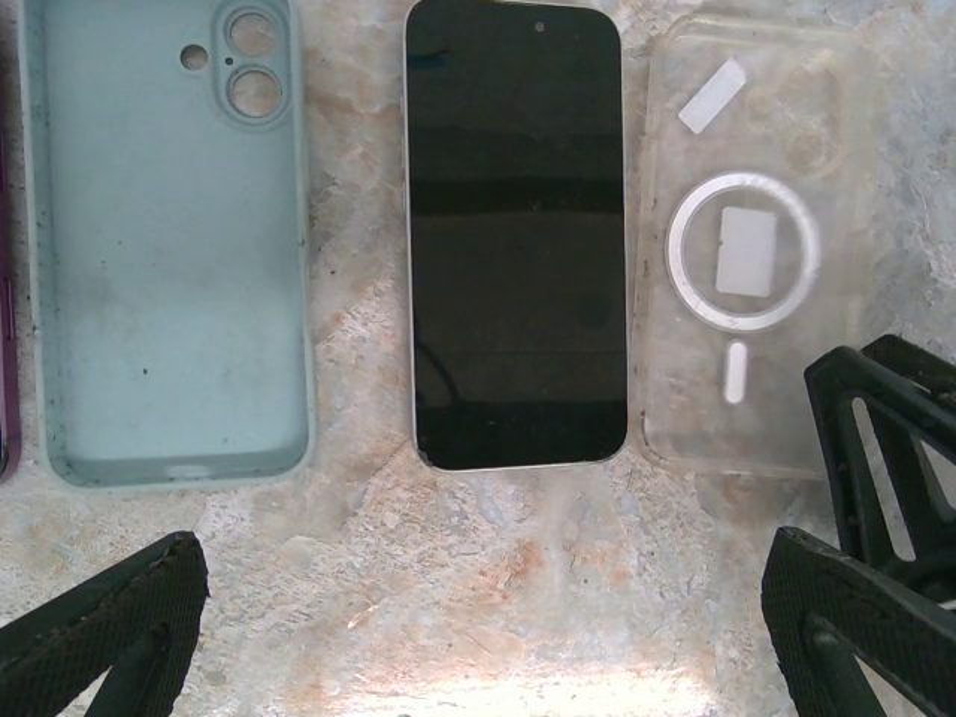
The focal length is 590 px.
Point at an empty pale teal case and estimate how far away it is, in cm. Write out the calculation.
Position in the image: (172, 239)
Opposite edges: (30, 247), (306, 234)
Span in the image = √((306 - 30)² + (247 - 234)²) = 276 px
True span ≈ 7.6 cm
Distance = focal length × true span / span in the image = 590 × 7.6 / 276 = 16.2 cm
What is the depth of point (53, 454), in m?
0.17
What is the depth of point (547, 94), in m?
0.18
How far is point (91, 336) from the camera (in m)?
0.17
